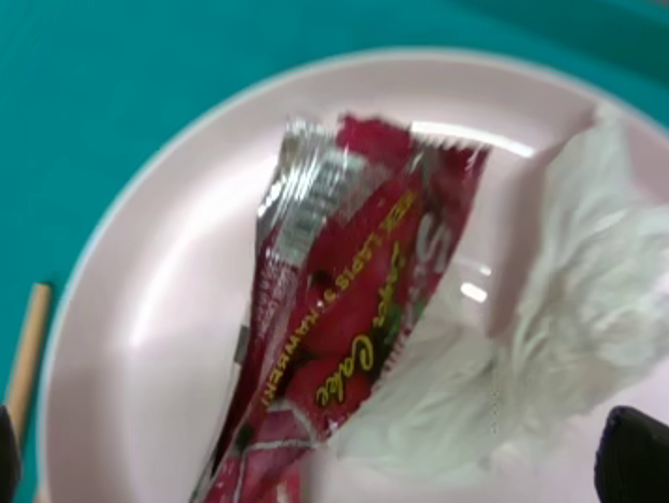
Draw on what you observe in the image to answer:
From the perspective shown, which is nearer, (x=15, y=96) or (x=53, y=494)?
(x=53, y=494)

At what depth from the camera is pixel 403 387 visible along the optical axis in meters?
0.17

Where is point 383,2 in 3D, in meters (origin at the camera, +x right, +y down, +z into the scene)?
(0.015, -0.075, 0.181)

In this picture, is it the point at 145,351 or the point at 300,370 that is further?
the point at 145,351

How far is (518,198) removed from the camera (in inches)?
6.52

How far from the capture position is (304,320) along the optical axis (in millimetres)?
140

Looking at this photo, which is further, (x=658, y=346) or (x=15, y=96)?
(x=15, y=96)

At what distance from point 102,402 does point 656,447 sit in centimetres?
13.6

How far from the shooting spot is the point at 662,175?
15.2 centimetres

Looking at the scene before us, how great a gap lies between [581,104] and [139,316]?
13.1 centimetres

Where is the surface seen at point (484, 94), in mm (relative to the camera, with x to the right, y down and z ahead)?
(40, -42, 161)

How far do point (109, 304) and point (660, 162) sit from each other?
0.485 ft

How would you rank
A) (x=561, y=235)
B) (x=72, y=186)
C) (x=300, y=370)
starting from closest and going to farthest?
(x=300, y=370)
(x=561, y=235)
(x=72, y=186)

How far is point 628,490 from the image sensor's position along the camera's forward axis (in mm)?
90

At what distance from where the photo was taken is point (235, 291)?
17.1 centimetres

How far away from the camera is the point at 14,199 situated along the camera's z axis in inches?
7.35

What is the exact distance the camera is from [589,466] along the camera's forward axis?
160 millimetres

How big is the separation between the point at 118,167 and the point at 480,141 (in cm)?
10.8

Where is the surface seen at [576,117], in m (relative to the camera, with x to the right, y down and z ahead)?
(0.062, -0.035, 0.157)

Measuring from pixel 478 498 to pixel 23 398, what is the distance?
0.13m

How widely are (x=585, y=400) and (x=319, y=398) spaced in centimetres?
7.0

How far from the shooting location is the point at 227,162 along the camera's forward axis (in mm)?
168

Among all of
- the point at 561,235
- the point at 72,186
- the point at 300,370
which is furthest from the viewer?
the point at 72,186
